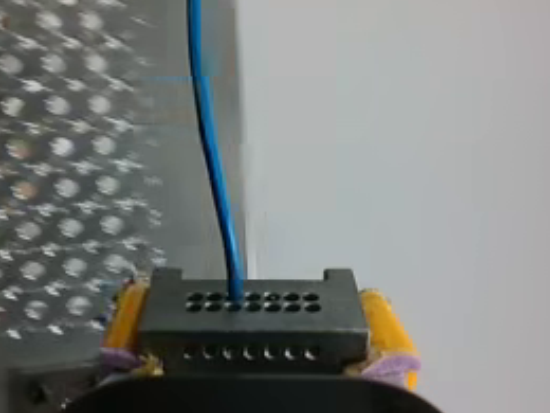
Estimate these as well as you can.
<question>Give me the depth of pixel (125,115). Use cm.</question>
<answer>about 32 cm</answer>
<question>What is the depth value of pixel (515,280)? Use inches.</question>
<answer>about 16 in</answer>
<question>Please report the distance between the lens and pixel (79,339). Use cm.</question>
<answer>about 32 cm</answer>
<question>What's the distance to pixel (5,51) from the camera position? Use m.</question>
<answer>about 0.30 m</answer>
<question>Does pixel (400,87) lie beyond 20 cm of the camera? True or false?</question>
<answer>true</answer>
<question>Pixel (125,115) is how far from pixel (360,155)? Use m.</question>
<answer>about 0.13 m</answer>
